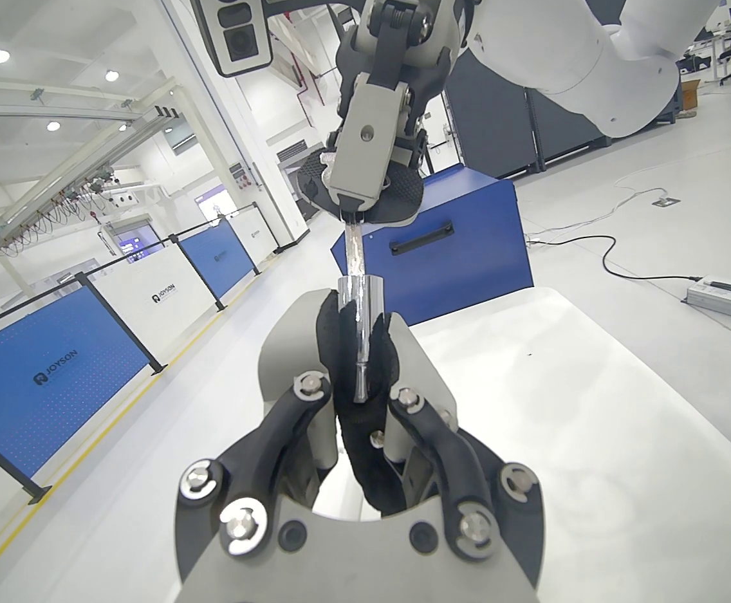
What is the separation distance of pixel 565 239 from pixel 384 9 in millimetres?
2393

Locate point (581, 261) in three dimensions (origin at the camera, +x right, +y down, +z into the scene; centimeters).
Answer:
(125.2, -23.2, 177.6)

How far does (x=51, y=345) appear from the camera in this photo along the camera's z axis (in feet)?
7.751

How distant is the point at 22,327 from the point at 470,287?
331.5cm

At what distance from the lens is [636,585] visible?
20.3 cm

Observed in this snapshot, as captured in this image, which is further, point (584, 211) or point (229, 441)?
point (584, 211)

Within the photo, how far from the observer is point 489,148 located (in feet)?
12.201

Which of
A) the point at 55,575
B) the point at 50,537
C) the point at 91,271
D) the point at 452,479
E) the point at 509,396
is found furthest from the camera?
the point at 91,271

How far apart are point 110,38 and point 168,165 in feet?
7.077

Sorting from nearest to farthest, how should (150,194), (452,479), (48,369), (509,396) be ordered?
1. (452,479)
2. (509,396)
3. (48,369)
4. (150,194)

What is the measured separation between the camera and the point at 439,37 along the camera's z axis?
5.39 inches

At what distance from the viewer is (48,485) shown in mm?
1975

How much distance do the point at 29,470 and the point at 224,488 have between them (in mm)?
3255

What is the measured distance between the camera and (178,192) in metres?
6.035

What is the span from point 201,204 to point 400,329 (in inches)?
280.43

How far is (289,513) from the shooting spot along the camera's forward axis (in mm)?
61

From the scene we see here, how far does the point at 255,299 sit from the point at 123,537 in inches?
123.09

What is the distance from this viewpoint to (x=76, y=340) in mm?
2556

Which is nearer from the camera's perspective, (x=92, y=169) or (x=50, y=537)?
(x=50, y=537)

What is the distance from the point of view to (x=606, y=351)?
16.52 inches

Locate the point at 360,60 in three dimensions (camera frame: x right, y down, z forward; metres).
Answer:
(-0.002, -0.106, 0.137)

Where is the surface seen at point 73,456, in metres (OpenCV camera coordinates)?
(-2.342, 1.233, 2.218)

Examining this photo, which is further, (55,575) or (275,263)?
(275,263)
